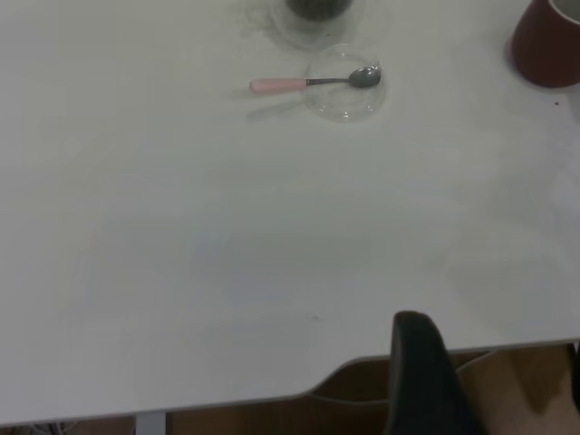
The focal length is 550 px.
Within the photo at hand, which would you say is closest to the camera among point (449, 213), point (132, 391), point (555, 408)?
point (132, 391)

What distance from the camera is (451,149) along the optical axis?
1.798 feet

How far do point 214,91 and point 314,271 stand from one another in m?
0.219

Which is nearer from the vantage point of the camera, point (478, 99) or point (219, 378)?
point (219, 378)

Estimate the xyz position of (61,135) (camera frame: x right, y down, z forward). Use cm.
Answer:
(-22.7, -8.6, 54.2)

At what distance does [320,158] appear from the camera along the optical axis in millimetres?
541

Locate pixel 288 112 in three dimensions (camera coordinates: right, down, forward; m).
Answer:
(-0.008, -0.113, 0.562)

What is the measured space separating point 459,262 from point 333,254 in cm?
11.3

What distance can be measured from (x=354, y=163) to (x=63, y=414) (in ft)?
1.088

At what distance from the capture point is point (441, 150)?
547 millimetres

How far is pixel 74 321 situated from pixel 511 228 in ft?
1.289

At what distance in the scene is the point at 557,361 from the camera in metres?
1.293

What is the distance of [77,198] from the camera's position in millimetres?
514

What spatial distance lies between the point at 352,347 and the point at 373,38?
337mm

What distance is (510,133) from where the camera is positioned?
0.556 m

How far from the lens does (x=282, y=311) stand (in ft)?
1.561

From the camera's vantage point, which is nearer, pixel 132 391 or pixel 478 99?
pixel 132 391

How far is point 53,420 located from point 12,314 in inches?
3.81

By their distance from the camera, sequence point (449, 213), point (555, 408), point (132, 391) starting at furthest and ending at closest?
point (555, 408) > point (449, 213) > point (132, 391)

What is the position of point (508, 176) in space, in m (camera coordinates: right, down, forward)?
(0.204, -0.046, 0.537)

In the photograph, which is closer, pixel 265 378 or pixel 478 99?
pixel 265 378

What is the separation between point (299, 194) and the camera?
20.61 inches

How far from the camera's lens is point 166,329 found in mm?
467
